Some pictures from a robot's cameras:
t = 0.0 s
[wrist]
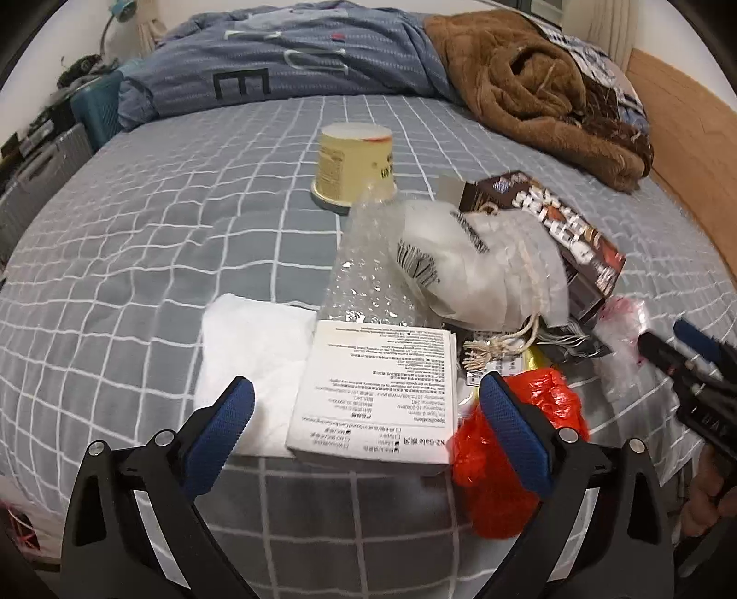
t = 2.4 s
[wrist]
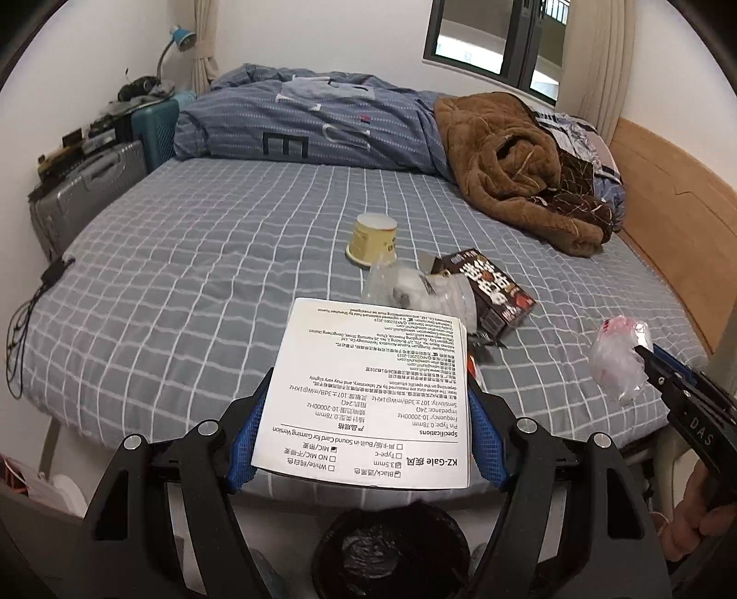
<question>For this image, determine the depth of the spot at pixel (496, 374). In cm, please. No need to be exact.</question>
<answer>33</answer>
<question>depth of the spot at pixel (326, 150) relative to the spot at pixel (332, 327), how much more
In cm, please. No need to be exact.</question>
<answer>70</answer>
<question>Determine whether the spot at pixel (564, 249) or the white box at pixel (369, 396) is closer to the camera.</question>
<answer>white box at pixel (369, 396)</answer>
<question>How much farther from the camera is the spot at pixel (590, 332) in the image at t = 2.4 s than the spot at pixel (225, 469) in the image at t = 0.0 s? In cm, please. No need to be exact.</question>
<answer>32</answer>
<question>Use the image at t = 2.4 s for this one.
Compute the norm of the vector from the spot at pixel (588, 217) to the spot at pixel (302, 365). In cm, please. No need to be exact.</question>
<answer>92</answer>
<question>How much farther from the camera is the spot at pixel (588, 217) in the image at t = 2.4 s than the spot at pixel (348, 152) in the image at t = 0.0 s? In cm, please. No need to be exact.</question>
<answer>42</answer>
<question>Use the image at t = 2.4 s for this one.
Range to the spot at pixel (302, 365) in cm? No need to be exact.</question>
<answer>10</answer>
